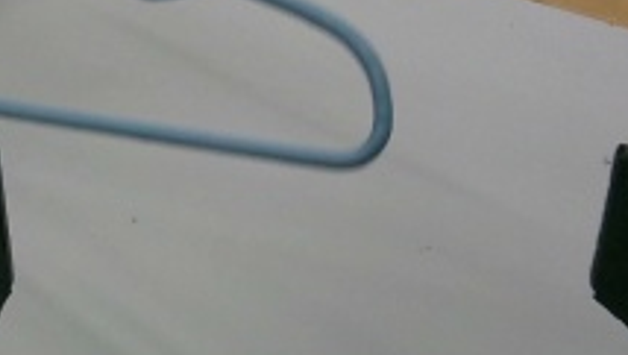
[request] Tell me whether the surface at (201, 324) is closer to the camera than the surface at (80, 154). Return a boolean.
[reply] True
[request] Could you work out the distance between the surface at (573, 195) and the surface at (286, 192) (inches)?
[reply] 5.2 in
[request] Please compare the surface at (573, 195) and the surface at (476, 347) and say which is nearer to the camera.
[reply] The surface at (476, 347)
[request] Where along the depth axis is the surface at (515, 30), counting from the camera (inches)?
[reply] 15.7 in
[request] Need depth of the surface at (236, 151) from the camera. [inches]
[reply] 12.5 in
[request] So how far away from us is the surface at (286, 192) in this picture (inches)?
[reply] 12.1 in
